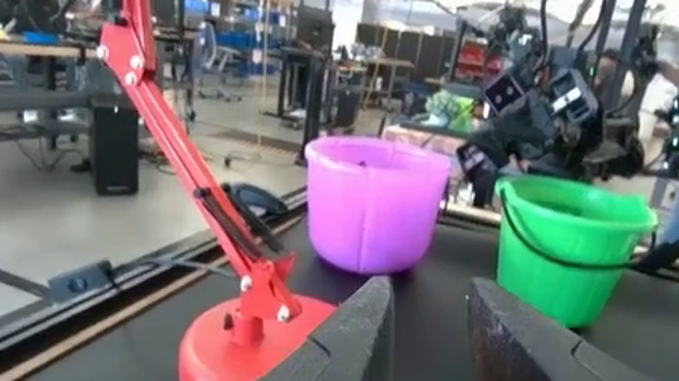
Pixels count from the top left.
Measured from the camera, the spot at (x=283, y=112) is 5826 mm away.
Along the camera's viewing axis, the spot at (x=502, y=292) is 92 mm out.
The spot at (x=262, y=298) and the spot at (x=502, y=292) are 292 mm apart.
